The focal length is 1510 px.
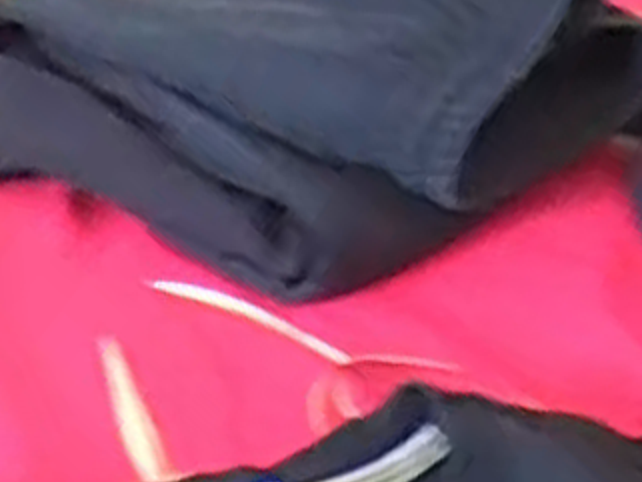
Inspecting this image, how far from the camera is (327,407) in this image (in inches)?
22.92

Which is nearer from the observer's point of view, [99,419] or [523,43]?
[99,419]

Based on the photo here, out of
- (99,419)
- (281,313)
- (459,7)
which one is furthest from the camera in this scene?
(459,7)

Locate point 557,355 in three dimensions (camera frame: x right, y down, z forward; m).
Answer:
(0.100, 0.048, 0.641)

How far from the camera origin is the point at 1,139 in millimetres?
711

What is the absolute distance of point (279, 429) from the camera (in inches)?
22.32

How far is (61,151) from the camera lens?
2.295ft

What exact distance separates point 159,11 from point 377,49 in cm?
11.4

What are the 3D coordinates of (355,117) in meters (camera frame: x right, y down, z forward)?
(0.015, -0.055, 0.674)

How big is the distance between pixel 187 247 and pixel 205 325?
0.055m

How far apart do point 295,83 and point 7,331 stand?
18.0 cm

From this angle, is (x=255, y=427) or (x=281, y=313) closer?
(x=255, y=427)

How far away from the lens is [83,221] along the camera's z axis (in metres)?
0.679

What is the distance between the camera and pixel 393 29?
0.708 meters

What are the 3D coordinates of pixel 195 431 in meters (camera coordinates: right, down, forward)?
(-0.047, 0.070, 0.559)

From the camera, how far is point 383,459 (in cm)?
53.5

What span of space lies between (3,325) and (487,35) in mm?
264

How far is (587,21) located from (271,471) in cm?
32.3

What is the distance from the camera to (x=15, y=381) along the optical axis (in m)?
0.572

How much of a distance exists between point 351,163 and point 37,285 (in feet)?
0.482

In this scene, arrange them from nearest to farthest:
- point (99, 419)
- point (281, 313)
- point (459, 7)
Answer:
point (99, 419), point (281, 313), point (459, 7)

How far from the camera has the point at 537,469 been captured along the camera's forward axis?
0.536m
